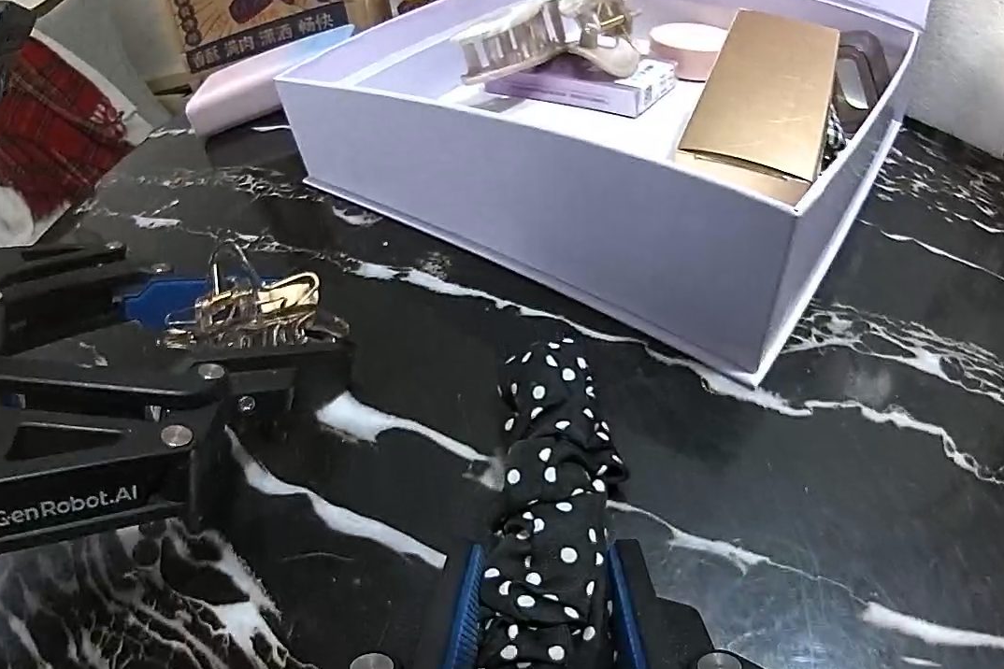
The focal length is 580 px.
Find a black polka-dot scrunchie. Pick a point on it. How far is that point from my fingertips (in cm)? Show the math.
Where the fingertips would meet: at (550, 563), depth ≈ 12.9 cm
Black polka-dot scrunchie: at (543, 591), depth ≈ 10.5 cm
Forward = object depth - fingertip depth = 10.5 - 12.9 = -2.4 cm
Right of the fingertips ≈ -0.2 cm
Down from the fingertips ≈ -0.1 cm
Total distance = sqrt(forward^2 + right^2 + down^2) = sqrt((-2.4)^2 + (-0.2)^2 + (-0.1)^2) = 2.4 cm
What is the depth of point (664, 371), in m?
0.163
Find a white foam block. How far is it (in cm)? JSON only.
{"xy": [968, 68], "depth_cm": 19.7}
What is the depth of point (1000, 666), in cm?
10.0
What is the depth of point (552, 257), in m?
0.175
